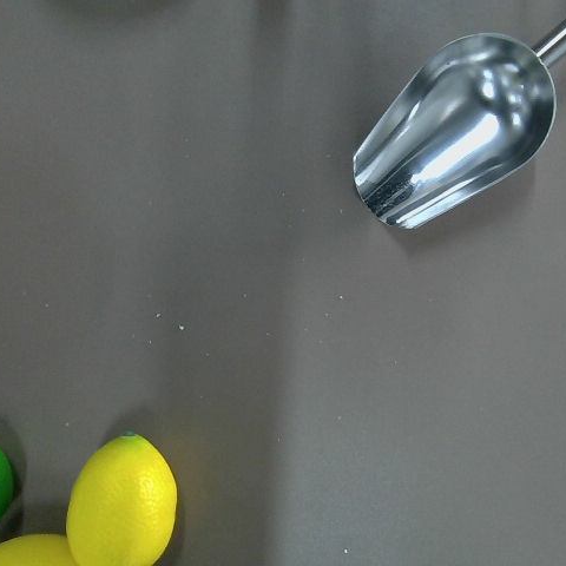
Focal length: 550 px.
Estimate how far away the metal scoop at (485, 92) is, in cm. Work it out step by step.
True size ≈ 9.3 cm
Edge pixels: (442, 49), (539, 147)
Size in the image = √((539 - 442)² + (147 - 49)²) = 138 px
Depth = focal length × true size / size in the image = 550 × 9.3 / 138 = 37.1 cm
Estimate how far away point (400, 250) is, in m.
0.40
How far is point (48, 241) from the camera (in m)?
0.40
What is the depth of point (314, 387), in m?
0.39
